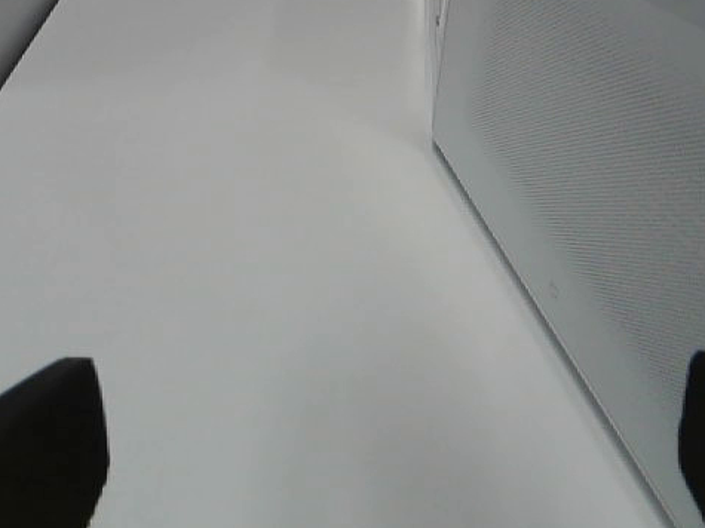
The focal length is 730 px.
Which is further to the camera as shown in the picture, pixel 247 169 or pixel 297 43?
pixel 297 43

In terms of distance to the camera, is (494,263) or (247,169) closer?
(494,263)

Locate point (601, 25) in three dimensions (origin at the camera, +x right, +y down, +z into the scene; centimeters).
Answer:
(10.6, -10.1, 30.1)

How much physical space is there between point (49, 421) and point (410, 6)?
1.944 ft

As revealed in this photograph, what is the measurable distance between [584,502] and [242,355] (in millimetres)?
191

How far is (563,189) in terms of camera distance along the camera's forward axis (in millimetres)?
366

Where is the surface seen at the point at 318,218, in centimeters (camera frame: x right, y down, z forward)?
(-2.2, -2.9, 47.6)

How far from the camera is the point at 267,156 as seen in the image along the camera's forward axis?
515 millimetres

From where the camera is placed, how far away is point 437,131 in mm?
510

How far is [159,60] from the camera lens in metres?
0.59

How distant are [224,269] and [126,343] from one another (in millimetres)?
70

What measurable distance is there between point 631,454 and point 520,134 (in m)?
0.18

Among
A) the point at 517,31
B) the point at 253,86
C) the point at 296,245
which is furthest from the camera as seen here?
the point at 253,86

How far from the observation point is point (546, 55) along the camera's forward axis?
13.67 inches

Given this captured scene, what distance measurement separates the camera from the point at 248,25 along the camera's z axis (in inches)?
24.35

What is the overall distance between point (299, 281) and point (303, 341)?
4.4 cm

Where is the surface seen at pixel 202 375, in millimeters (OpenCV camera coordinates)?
(-80, 60, 404)

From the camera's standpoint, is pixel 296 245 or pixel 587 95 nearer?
pixel 587 95

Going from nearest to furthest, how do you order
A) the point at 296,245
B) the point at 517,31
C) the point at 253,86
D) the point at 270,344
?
the point at 517,31
the point at 270,344
the point at 296,245
the point at 253,86

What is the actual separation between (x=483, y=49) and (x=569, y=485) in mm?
239

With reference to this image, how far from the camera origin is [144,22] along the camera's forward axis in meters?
0.62

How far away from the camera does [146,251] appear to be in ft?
1.51

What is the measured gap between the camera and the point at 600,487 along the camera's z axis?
360 mm
